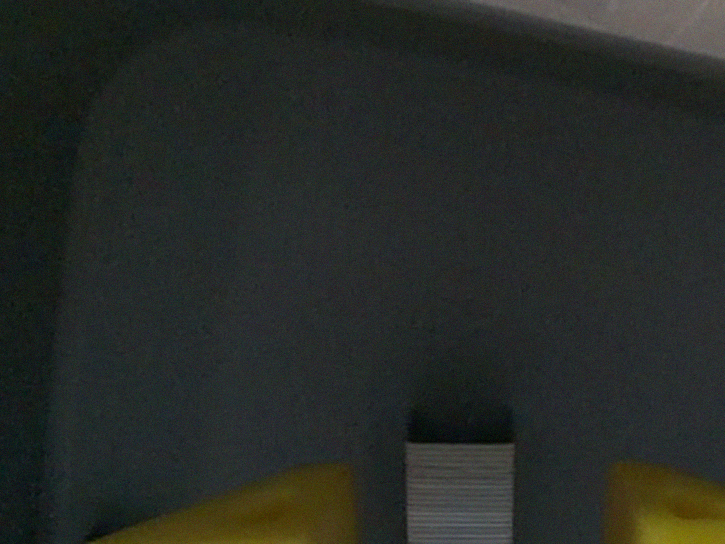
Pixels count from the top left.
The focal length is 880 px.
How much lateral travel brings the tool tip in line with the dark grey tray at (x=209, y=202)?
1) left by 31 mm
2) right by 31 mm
1) left by 31 mm

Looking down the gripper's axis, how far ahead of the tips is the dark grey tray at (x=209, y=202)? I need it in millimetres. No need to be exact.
21 mm

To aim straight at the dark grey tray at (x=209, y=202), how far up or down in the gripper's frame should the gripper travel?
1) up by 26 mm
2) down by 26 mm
1) up by 26 mm

